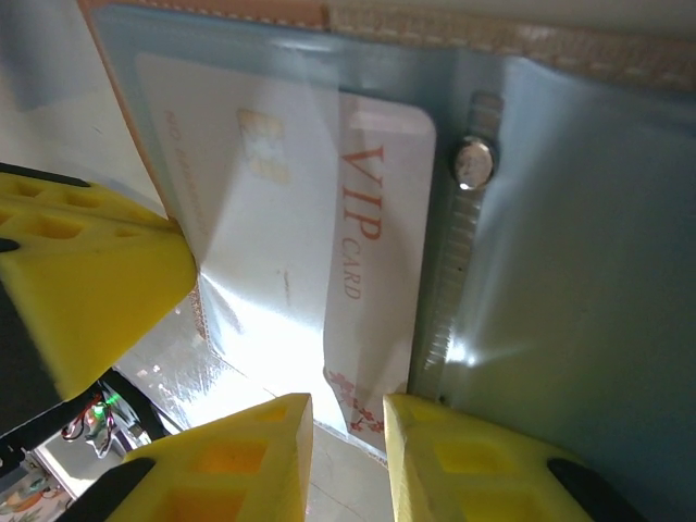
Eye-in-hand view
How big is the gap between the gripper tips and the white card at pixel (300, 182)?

0.053 metres

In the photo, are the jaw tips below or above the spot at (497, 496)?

above

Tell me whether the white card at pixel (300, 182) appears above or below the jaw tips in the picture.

above

